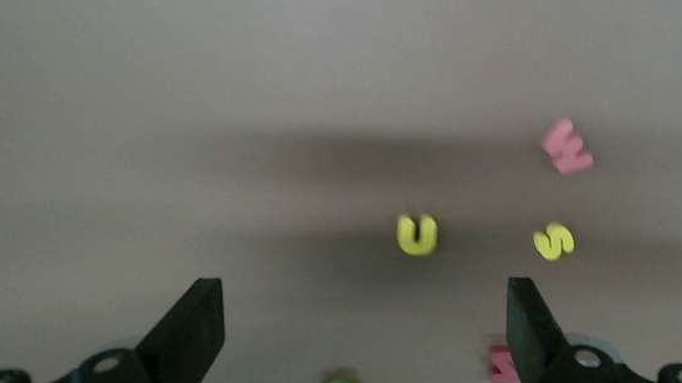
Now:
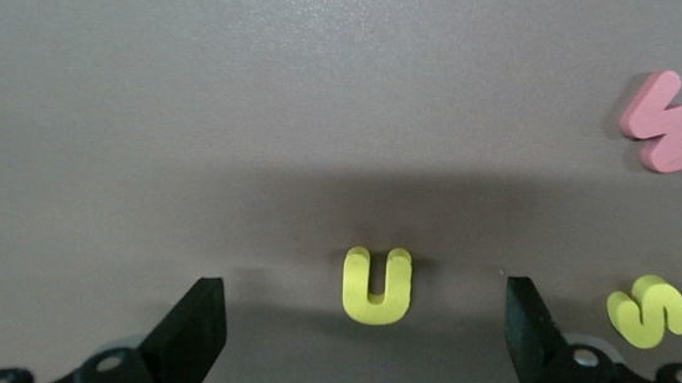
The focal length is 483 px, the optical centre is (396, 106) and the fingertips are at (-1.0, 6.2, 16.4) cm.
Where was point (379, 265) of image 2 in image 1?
[417, 223]
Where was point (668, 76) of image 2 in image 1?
[565, 121]
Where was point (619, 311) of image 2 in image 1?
[539, 241]
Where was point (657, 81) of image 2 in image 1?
[560, 124]
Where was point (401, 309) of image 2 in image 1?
[431, 246]
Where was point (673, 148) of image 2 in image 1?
[567, 160]
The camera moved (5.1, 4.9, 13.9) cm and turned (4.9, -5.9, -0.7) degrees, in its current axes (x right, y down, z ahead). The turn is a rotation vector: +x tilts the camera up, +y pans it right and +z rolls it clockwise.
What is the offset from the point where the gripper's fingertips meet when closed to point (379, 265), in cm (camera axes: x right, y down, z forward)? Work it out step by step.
In image 1: (417, 223)
Lens distortion: small
Without the rotation = (417, 223) rotated by (-4.9, 5.9, 0.7) degrees = (467, 270)
Parallax in x = 467 - 379 = 88 px
Pixels from centre = 467 - 396 = 71 px
Depth = (focal length · move right - pixels from centre · move ahead) / parallax = (483 · 5.1 - 71 · 13.9) / 88 = (2463.3 - 986.9) / 88 = 1476.4 / 88 = 16.8 cm
Right of the camera = (x - centre x) · depth / focal length = (379 - 396) · 16.8 / 483 = -0.6 cm
Down from the camera = (y - centre y) · depth / focal length = (265 - 106) · 16.8 / 483 = 5.5 cm
From the fingertips = (right, down, depth) - fingertips = (-0.6, 5.5, 16.8) - (-1.0, 6.2, 16.4) = (0.4, -0.7, 0.4) cm
Between the fingers? yes
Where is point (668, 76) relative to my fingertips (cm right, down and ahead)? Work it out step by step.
In image 1: (565, 121)
Lens distortion: small
Without the rotation = (565, 121) rotated by (-4.9, 5.9, 0.7) degrees = (624, 167)
Parallax in y = 167 - 76 = 91 px
Pixels from centre = 167 - 106 = 61 px
Depth = (focal length · move down - pixels from centre · move ahead) / parallax = (483 · 4.9 - 61 · 13.9) / 91 = (2366.7 - 847.9) / 91 = 1518.8 / 91 = 16.7 cm
Right of the camera = (x - centre x) · depth / focal length = (668 - 396) · 16.7 / 483 = 9.4 cm
Down from the camera = (y - centre y) · depth / focal length = (76 - 106) · 16.7 / 483 = -1.0 cm
From the fingertips = (right, down, depth) - fingertips = (9.4, -1.0, 16.7) - (-1.0, 6.2, 16.4) = (10.4, -7.2, 0.3) cm
Between the fingers? no
